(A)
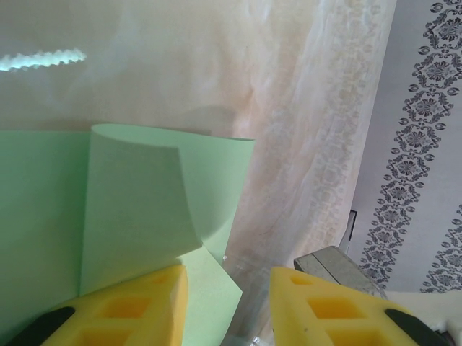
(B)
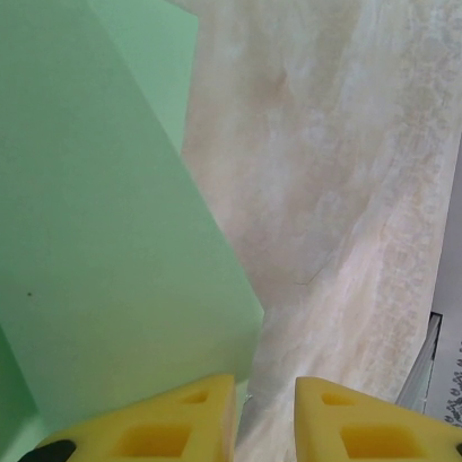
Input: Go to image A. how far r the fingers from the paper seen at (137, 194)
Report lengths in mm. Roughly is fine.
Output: 42 millimetres, roughly.
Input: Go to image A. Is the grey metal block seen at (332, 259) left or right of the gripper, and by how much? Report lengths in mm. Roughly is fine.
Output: Probably 46 millimetres to the right.
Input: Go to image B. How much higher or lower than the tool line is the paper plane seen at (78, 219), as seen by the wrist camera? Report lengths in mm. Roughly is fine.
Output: Roughly 41 millimetres up.
